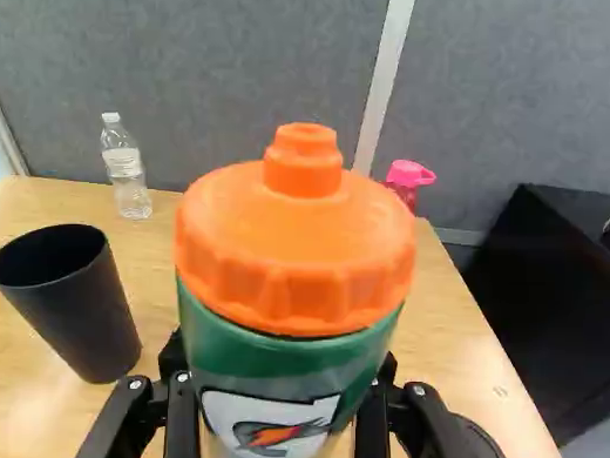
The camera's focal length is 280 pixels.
[request] Which side of the pink bottle located at 405,176, left or right in the camera view, faces away from the black tumbler?
[A] left [B] right
[reply] [B] right
[request] Going to the black tumbler after the orange lid, would the gripper head right or left?
[A] left [B] right
[reply] [A] left
[request] Suppose a radar at the camera lens pinged once. Would the echo off the black tumbler arrive before the echo off the orange lid?
[A] yes [B] no
[reply] [B] no
[request] Raising the minimum range of a depth filter until one of the black tumbler or the orange lid is dropped, which goes first?
[A] the black tumbler [B] the orange lid
[reply] [B] the orange lid
[request] If the pink bottle located at 405,176 were shoved straight away from the orange lid, which way would it slide in the camera's view, right or left?
[A] left [B] right
[reply] [B] right
[request] Reading the picture downward from its upper edge, which comes last, the black tumbler or the pink bottle located at 405,176?
[A] the pink bottle [B] the black tumbler
[reply] [B] the black tumbler
